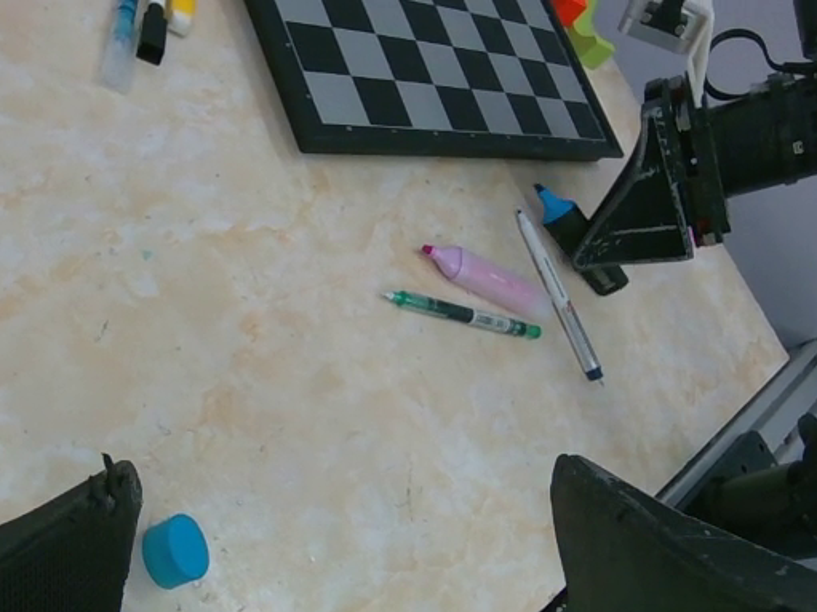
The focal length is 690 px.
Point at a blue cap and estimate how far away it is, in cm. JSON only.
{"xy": [171, 542], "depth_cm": 25.9}
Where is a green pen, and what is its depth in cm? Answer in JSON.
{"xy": [406, 299], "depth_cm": 40.2}
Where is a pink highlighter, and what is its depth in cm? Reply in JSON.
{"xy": [520, 294], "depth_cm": 44.9}
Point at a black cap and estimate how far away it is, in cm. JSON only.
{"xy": [157, 40], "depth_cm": 36.6}
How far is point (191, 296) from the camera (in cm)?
33.5
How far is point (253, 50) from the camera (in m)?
0.414
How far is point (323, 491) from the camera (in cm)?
33.7
